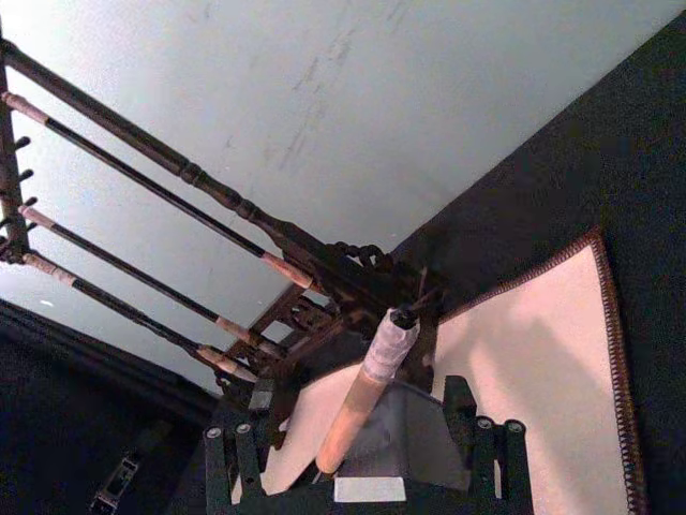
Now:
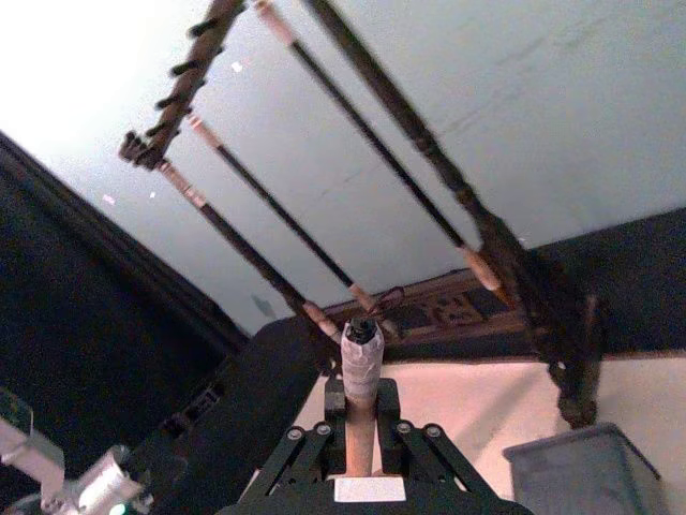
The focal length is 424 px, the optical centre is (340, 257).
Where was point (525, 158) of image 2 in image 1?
[358, 161]
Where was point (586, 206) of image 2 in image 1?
[426, 189]
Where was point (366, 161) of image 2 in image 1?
hidden
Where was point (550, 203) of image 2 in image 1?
[397, 195]
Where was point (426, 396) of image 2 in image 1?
[329, 406]
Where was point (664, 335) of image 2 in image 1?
[479, 286]
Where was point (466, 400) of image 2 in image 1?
hidden
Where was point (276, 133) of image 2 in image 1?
[155, 199]
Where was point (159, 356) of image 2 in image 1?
[131, 444]
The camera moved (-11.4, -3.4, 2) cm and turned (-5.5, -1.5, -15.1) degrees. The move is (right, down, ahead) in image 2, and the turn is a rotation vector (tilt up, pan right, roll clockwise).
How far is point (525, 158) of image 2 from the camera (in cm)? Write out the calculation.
Match in image 1: (358, 161)
Lens distortion: small
Without the rotation = (358, 161) rotated by (5.5, 1.5, 15.1) degrees = (400, 127)
Parallax in x = 400 − 525 = -125 px
Pixels from centre = 400 − 340 = 60 px
Depth = (focal length × move right − pixels from centre × move ahead) / parallax = (424 × (-11.4) − 60 × 2) / (-125) = (-4833.6 − 120) / (-125) = -4953.6 / (-125) = 39.6 cm
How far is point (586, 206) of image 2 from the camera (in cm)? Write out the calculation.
Match in image 1: (426, 189)
Lens distortion: small
Without the rotation = (426, 189) rotated by (5.5, 1.5, 15.1) degrees = (460, 173)
Parallax in x = 460 − 586 = -126 px
Pixels from centre = 460 − 340 = 120 px
Depth = (focal length × move right − pixels from centre × move ahead) / parallax = (424 × (-11.4) − 120 × 2) / (-126) = (-4833.6 − 240) / (-126) = -5073.6 / (-126) = 40.3 cm
